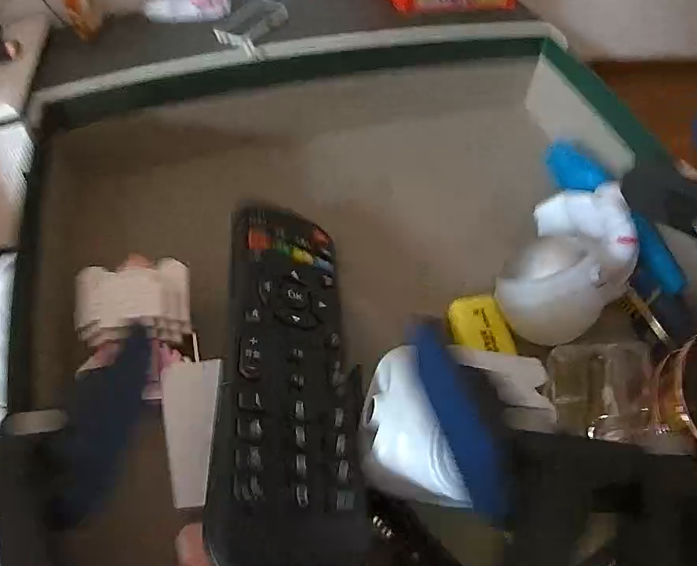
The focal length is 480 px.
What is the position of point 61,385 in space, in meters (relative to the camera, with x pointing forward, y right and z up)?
(0.143, -0.096, -0.039)

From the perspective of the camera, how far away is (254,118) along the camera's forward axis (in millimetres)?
218

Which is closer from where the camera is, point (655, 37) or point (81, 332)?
point (81, 332)

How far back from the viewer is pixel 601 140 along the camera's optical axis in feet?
0.739

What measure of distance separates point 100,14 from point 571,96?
1.032 meters

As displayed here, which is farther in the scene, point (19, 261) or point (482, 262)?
point (482, 262)

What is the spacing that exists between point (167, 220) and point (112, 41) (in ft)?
2.817

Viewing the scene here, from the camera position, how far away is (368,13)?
0.929 m

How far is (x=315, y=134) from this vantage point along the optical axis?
238 millimetres

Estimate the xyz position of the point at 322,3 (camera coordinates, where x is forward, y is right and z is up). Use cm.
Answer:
(94.3, -4.2, 61.4)

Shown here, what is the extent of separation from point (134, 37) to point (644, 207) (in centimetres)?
98.7

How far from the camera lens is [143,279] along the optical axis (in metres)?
0.162

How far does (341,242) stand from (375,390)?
0.091 metres

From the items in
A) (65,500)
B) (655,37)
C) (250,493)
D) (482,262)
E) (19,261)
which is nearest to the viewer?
(65,500)

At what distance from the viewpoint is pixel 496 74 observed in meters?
0.247

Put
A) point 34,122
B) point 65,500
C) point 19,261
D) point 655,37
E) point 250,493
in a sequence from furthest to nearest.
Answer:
point 655,37 > point 34,122 > point 19,261 > point 250,493 > point 65,500

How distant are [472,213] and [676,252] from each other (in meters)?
0.108

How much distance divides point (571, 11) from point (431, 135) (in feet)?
4.949

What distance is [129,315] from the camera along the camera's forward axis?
0.156 metres

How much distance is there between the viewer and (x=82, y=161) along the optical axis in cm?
19.5

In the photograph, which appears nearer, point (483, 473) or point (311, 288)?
point (483, 473)

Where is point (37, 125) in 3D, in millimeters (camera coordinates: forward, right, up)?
(166, -131, 63)

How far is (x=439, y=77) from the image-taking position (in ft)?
0.774
